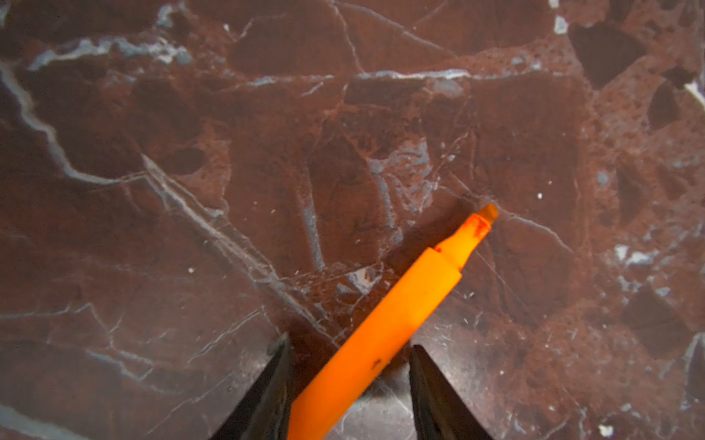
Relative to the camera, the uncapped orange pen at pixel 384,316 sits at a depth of 0.088 metres.
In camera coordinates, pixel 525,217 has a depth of 0.100 metres.
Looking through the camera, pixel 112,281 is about 0.093 metres away.
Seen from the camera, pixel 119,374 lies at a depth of 0.095 metres.
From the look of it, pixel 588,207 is 0.101 metres from the camera.
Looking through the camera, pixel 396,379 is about 0.101 metres away.
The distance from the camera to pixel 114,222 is 0.092 metres.
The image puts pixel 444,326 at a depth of 0.101 metres.
